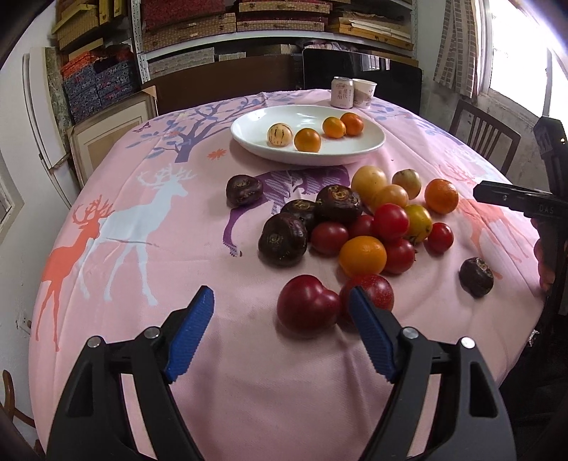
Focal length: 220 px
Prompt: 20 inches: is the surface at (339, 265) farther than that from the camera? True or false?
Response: false

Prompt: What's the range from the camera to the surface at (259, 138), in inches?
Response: 13.6 inches

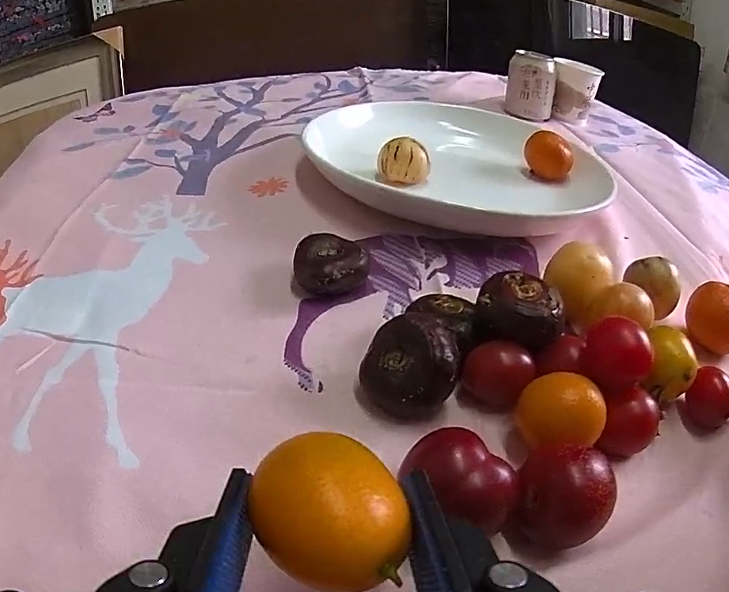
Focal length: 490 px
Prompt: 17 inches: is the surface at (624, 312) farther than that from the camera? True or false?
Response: false

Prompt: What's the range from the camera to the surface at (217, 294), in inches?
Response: 10.3 inches

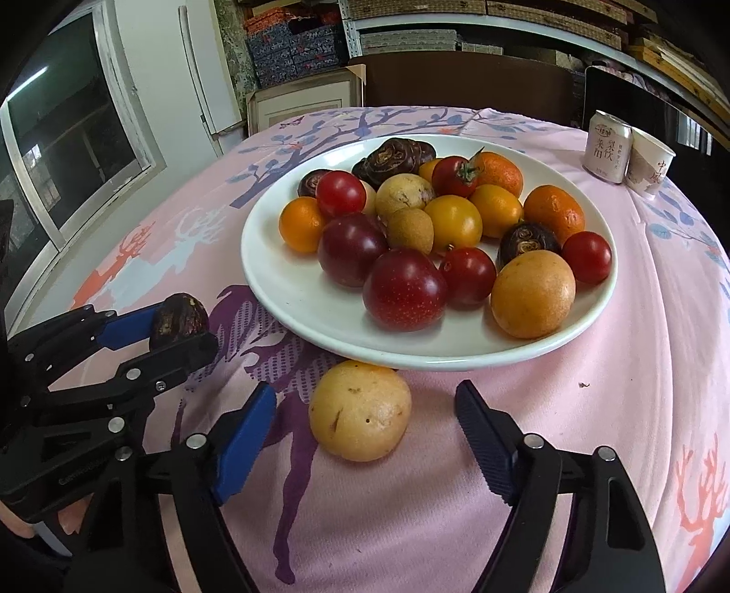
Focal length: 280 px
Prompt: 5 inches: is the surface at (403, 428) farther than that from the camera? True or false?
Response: false

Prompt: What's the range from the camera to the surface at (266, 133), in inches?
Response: 18.7 inches

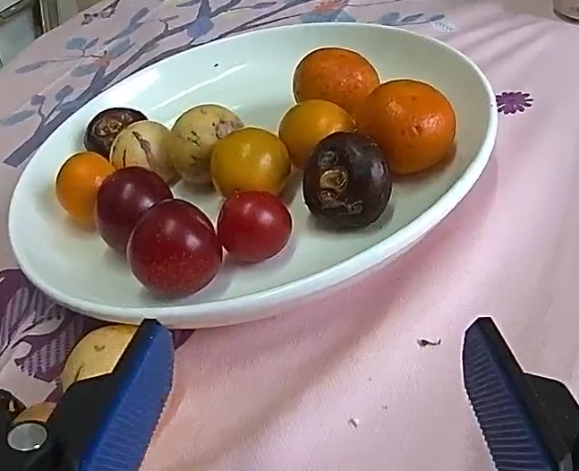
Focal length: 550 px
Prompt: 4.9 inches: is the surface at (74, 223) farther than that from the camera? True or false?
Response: true

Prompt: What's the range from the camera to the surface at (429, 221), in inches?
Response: 7.4 inches

